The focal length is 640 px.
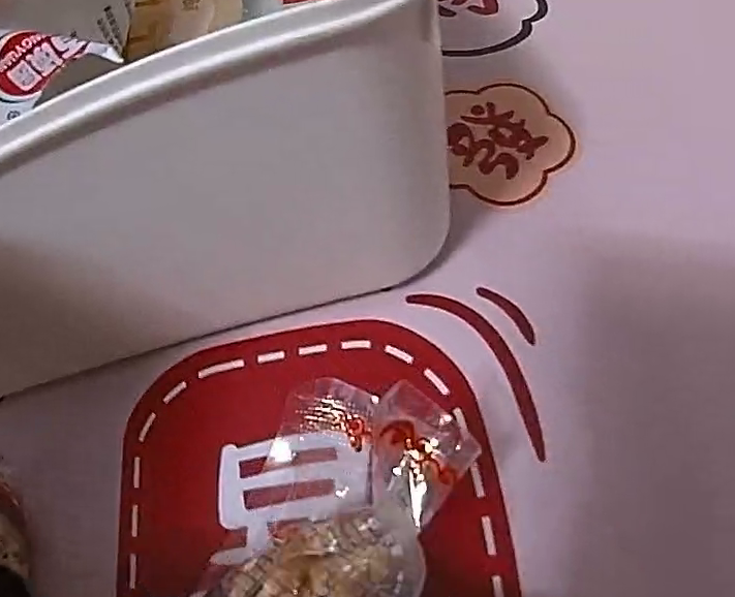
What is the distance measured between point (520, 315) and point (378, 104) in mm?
69

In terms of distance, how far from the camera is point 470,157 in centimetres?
18.7

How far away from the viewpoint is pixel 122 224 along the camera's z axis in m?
0.120

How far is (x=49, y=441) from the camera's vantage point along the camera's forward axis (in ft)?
0.526

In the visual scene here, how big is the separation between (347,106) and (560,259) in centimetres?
7.9

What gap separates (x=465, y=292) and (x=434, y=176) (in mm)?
37

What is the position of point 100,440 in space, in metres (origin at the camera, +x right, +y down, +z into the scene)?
(-0.072, 0.037, 0.157)

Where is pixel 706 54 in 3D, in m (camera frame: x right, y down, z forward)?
(0.127, -0.098, 0.201)

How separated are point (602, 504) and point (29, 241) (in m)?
0.132

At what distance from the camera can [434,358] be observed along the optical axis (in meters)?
0.151

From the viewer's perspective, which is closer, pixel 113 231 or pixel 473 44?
pixel 113 231

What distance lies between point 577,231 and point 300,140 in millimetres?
87

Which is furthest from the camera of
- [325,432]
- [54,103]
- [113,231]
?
[325,432]

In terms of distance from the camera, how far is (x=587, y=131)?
186mm

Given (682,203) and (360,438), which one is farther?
(682,203)

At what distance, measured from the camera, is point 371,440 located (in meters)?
0.134

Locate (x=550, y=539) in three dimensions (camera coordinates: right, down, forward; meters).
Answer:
(0.040, 0.049, 0.122)

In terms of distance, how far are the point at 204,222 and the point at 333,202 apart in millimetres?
26

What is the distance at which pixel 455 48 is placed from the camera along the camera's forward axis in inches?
8.70

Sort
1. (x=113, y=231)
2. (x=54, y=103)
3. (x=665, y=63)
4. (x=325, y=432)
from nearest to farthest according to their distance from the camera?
(x=54, y=103), (x=113, y=231), (x=325, y=432), (x=665, y=63)

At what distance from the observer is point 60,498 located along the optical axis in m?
0.149

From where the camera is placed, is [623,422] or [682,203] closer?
[623,422]

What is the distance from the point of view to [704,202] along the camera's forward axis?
164 millimetres
